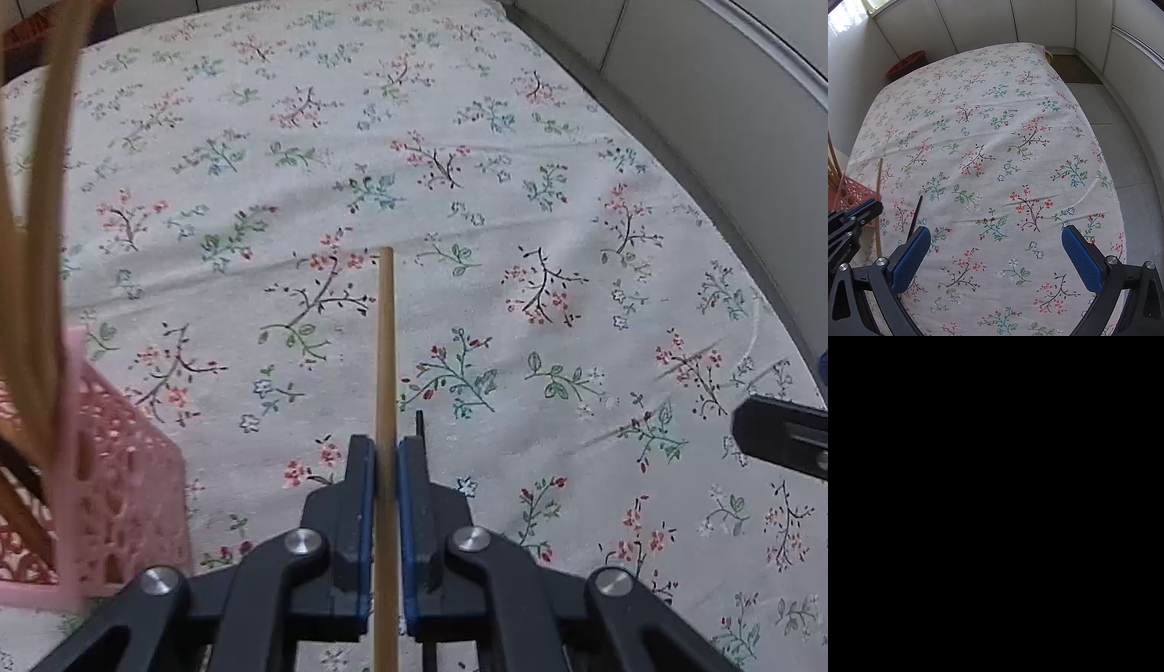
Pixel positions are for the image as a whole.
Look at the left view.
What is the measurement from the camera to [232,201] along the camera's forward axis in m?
0.254

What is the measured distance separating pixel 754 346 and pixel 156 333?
35.6 cm

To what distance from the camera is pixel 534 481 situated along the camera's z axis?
19.5 cm

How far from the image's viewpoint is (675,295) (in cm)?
25.6

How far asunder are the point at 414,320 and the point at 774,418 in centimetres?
16.8

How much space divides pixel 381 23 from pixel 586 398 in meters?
0.389

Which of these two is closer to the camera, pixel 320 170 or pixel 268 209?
pixel 268 209

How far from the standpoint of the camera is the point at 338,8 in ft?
1.280

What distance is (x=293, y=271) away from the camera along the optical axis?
23.7cm

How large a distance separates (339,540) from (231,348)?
0.157m

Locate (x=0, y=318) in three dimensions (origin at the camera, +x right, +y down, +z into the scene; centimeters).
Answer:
(-7.6, -0.3, 6.1)

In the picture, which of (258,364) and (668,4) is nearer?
(258,364)

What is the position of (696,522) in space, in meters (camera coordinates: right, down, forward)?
(0.144, 0.093, 0.189)

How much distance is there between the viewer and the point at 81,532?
0.086 m

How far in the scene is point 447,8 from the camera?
0.413 metres

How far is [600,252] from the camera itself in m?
0.265

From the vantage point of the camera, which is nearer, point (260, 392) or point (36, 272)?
point (36, 272)
